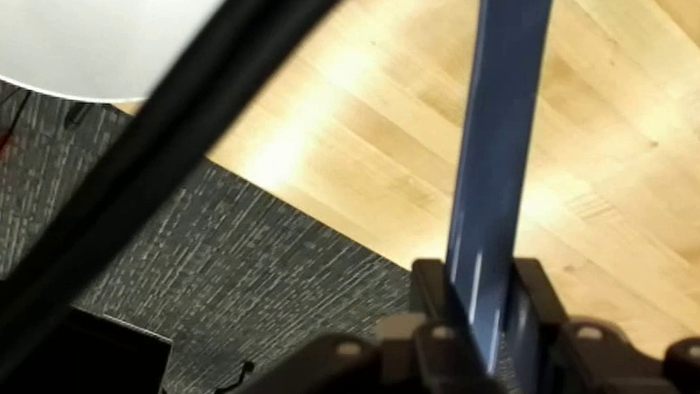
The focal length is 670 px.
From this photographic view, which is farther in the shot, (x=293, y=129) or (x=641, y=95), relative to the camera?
(x=293, y=129)

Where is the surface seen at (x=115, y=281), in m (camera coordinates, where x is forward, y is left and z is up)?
(3.111, 1.094, -0.396)

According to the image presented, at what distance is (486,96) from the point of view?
141 mm

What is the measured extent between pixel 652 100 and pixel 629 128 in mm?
25

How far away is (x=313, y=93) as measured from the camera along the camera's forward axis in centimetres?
41.4

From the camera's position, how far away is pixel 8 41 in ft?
1.088

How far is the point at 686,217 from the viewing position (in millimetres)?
453

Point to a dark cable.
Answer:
(144,146)

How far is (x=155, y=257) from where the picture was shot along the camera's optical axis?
2851 mm

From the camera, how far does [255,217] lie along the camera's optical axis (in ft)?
8.137

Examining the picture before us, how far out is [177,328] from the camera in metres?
3.455

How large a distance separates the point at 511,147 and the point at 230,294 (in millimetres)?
2998

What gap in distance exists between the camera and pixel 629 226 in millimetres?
470

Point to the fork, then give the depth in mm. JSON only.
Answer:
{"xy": [507, 92], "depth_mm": 140}

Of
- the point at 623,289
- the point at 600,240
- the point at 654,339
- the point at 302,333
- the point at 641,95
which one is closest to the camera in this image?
the point at 641,95

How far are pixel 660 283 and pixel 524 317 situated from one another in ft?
1.439

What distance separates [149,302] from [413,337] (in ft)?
10.855

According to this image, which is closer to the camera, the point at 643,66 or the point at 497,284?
the point at 497,284

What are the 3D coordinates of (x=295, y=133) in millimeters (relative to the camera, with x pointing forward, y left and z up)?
(447, 36, 42)
